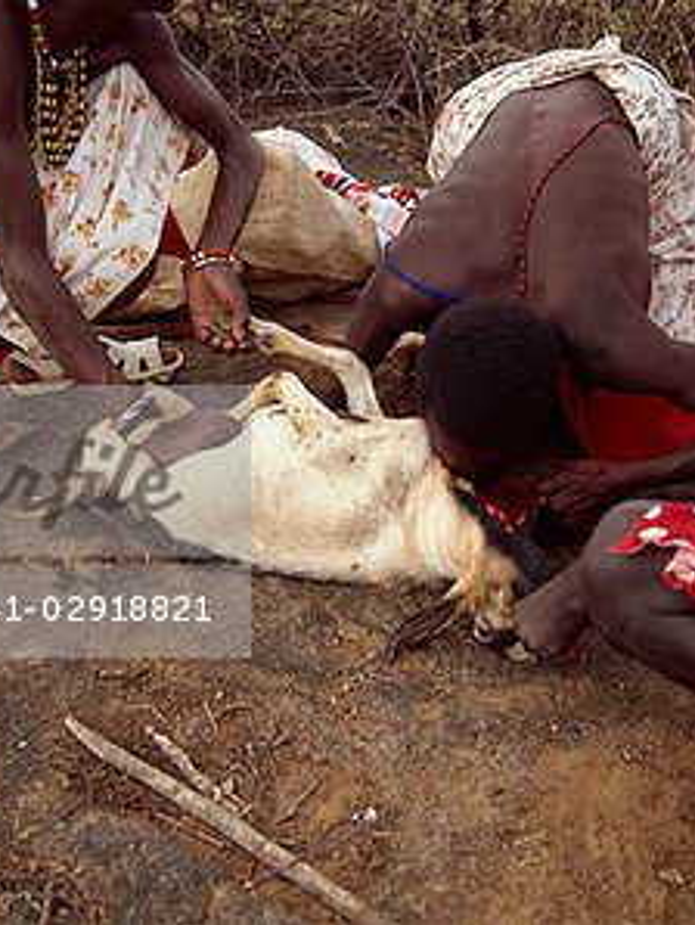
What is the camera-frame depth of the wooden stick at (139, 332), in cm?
368.6
